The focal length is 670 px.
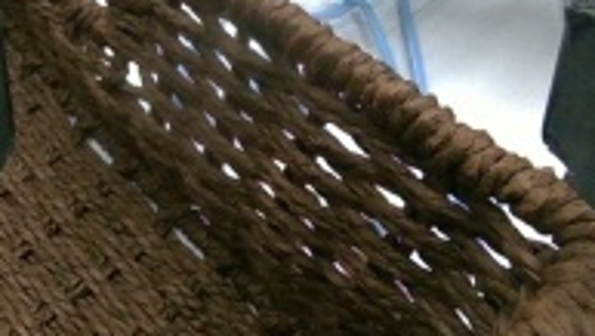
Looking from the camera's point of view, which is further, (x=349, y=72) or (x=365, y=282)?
(x=365, y=282)

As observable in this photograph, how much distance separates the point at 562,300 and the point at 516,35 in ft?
0.78

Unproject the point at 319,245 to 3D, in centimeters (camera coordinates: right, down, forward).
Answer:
(0.5, 1.8, 16.8)

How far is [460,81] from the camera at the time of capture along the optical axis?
294 millimetres

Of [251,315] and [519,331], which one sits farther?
[251,315]

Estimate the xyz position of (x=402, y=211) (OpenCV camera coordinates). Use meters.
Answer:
(0.021, 0.008, 0.139)

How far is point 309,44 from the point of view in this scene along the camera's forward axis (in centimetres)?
13.5

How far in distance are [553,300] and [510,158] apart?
0.03 meters

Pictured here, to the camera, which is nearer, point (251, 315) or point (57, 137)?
point (251, 315)

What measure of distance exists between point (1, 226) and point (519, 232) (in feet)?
0.59

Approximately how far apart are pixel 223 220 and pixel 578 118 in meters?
0.12

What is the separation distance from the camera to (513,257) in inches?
4.69

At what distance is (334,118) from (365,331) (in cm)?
6.2

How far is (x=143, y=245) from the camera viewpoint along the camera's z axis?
230 millimetres

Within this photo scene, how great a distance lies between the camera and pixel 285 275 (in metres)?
0.19

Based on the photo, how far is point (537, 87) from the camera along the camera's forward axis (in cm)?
29.5

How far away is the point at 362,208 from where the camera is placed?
149 millimetres

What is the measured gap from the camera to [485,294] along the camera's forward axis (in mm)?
133

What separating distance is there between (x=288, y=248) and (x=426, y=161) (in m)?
0.06

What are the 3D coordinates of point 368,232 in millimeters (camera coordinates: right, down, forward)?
(15, 14, 150)

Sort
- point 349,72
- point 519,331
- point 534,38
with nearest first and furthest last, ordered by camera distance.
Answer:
point 519,331, point 349,72, point 534,38

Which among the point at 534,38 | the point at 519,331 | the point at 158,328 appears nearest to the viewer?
the point at 519,331

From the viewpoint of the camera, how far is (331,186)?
0.501ft
